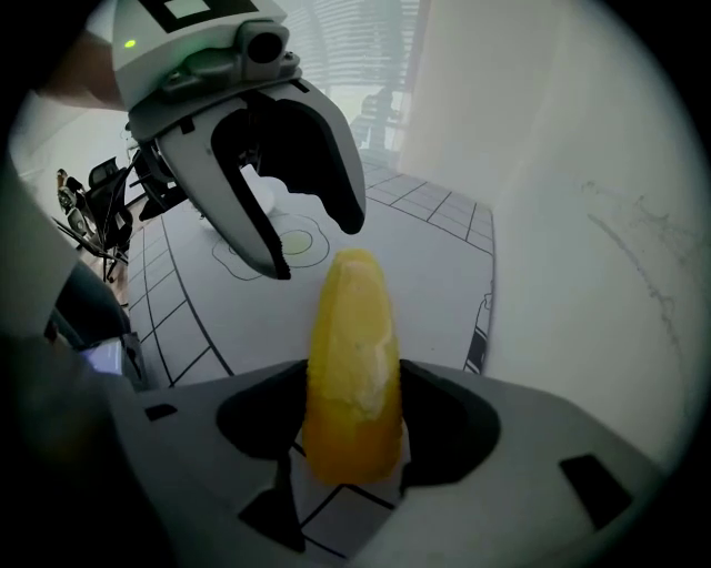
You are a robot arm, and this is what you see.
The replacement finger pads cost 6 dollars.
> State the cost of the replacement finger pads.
The replacement finger pads cost 6 dollars.
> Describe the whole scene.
A gripper in the foreground holds a yellow, corn-like object upright between its black-padded jaws, while a second gripper reaches in from above. Below them is a white surface with black line drawings, including a tile-like grid. A plain pale wall is on the right, and a dark chair stands in the background on the left.
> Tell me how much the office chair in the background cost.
I can't tell what the chair cost from a photo.
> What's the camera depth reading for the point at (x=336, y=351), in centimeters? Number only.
7.5
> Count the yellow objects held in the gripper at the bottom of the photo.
There is one yellow object held in that gripper.
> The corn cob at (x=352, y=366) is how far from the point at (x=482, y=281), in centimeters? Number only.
18.4
